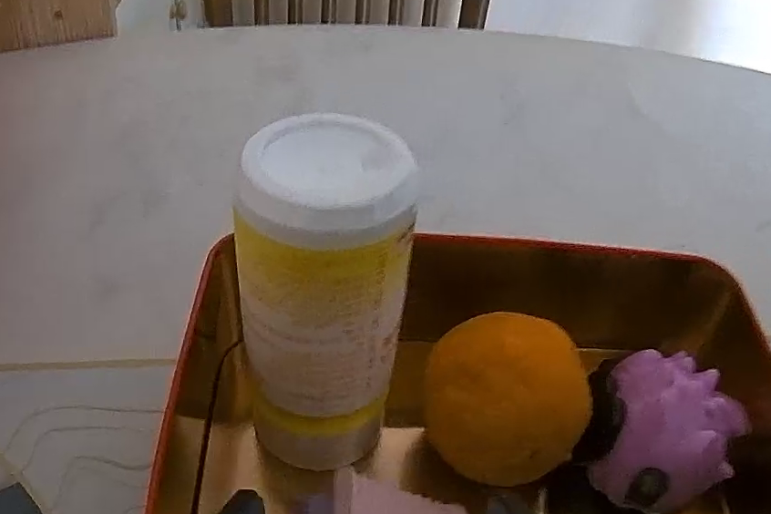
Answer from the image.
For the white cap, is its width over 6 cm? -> No
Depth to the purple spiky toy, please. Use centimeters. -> 18.8 cm
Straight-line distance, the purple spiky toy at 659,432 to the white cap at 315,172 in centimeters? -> 12.2 cm
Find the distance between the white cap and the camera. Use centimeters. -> 15.0 cm
